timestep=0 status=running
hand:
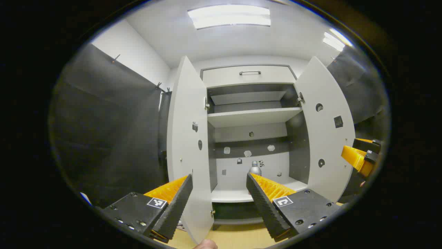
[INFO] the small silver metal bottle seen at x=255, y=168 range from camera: 43.5cm
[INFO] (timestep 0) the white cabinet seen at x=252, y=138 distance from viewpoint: 67.3cm
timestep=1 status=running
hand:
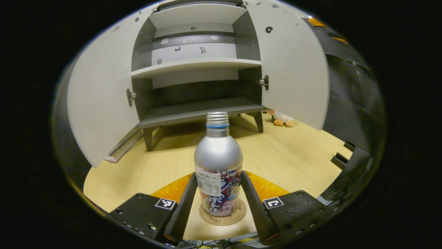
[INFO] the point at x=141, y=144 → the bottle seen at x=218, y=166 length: 44.3cm
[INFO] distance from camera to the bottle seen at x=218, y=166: 10.0cm
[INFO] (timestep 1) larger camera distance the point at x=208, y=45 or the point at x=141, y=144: the point at x=208, y=45
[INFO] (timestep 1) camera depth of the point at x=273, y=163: 26.6cm
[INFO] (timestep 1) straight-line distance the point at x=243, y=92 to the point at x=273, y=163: 37.5cm
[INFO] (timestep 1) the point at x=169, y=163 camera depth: 29.2cm
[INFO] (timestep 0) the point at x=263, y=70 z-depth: 50.5cm
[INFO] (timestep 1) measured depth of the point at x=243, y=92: 49.1cm
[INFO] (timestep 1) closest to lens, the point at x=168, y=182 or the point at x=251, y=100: the point at x=168, y=182
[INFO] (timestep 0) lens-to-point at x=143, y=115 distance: 80.7cm
